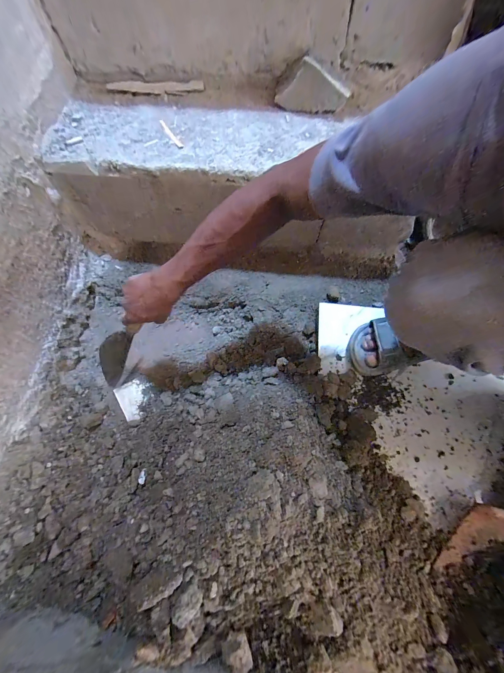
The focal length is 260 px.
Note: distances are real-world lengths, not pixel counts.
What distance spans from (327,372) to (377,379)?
102 mm

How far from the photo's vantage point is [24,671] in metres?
0.339

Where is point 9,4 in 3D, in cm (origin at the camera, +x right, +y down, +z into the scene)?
(-41.0, -55.9, 44.1)

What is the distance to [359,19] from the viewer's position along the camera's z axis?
0.484 meters

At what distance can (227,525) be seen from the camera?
0.351m

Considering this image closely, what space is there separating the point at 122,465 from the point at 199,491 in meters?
0.219

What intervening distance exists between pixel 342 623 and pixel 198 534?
0.743ft

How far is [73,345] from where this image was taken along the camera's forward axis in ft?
2.116

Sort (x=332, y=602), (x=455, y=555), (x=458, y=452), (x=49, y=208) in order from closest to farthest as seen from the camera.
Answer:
(x=332, y=602) < (x=455, y=555) < (x=458, y=452) < (x=49, y=208)

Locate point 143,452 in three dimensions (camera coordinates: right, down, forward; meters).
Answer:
(-0.220, 0.235, 0.532)

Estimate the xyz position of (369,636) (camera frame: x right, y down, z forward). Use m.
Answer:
(0.159, 0.405, 0.353)

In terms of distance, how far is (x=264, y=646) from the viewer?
1.192 feet

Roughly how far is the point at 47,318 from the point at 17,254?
0.468 feet

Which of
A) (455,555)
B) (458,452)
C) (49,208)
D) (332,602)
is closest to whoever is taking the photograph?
(332,602)

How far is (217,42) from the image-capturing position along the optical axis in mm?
518

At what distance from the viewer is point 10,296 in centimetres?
48.9

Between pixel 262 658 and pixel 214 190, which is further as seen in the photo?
pixel 214 190

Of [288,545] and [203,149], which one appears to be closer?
[288,545]

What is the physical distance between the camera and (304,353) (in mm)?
597

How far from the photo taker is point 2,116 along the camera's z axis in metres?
0.450

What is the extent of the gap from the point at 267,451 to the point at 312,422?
0.321 ft

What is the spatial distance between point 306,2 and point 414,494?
90.7 cm

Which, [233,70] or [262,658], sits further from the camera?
[233,70]
